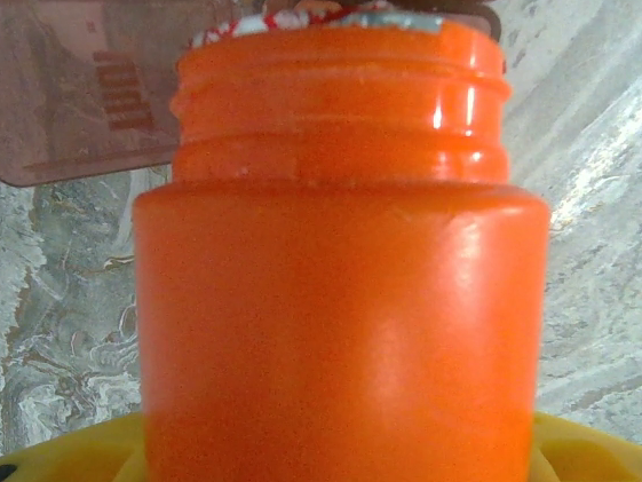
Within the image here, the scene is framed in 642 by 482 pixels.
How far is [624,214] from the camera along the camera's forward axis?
9.9 centimetres

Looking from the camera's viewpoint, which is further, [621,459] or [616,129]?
[616,129]

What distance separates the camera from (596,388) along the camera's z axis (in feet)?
0.419

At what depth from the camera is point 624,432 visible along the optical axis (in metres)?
0.135

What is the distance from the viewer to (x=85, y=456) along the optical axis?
7.0cm

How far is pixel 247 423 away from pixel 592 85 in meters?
0.087

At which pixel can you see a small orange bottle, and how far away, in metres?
[341,322], 0.049 metres

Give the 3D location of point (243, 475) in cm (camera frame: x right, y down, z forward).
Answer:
(-0.9, 2.8, 5.3)

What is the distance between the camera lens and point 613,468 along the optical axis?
0.211ft

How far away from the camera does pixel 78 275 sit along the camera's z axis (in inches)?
5.69

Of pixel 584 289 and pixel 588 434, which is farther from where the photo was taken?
pixel 584 289

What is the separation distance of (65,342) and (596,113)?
0.589 ft

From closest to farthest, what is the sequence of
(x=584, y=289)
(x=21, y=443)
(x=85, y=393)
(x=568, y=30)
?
(x=568, y=30) < (x=584, y=289) < (x=85, y=393) < (x=21, y=443)

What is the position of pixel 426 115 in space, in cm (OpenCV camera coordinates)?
(1.3, -1.5, 5.5)

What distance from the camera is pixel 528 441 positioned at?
63mm

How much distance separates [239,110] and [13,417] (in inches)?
8.73

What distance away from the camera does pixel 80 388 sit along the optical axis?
0.181 metres
